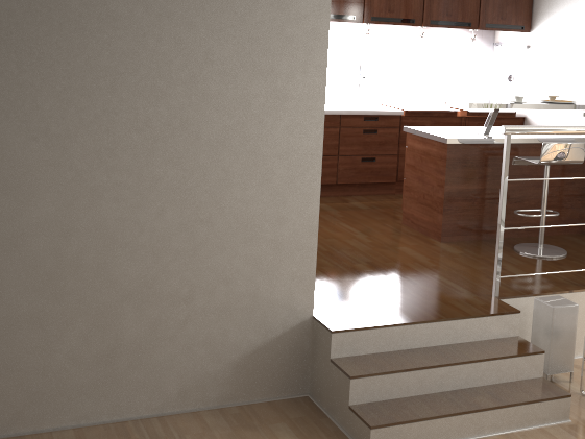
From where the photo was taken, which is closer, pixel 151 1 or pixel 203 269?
pixel 151 1

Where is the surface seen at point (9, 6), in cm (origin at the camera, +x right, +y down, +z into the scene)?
(-128, -97, 417)

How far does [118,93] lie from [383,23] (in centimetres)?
420

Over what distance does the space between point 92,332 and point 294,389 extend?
1.17 metres

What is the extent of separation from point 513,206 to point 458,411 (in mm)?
2703

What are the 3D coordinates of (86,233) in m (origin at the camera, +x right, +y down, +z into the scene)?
(-0.99, 0.06, 4.54)

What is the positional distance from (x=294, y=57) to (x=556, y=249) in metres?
2.96

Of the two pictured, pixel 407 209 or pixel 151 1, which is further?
pixel 407 209

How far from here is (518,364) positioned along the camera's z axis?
5.08 metres

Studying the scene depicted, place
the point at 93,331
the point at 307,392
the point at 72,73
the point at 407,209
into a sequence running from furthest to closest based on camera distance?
the point at 407,209 > the point at 307,392 > the point at 93,331 > the point at 72,73

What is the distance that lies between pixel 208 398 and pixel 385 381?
0.94 metres

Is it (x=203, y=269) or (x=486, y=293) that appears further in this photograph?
(x=486, y=293)

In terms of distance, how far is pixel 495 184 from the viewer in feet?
22.7

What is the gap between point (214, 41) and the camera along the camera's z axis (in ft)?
14.9

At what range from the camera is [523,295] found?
563cm

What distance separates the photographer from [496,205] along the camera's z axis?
696 centimetres

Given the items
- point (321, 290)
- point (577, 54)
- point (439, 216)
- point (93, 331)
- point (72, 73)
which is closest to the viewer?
point (72, 73)

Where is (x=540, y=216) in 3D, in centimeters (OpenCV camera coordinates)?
(182, -2, 663)

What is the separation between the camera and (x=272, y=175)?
483 centimetres

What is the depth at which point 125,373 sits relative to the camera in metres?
4.78

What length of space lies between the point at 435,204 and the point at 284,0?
2.72 meters

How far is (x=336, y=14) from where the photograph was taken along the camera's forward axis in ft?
26.0

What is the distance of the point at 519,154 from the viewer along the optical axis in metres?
6.94
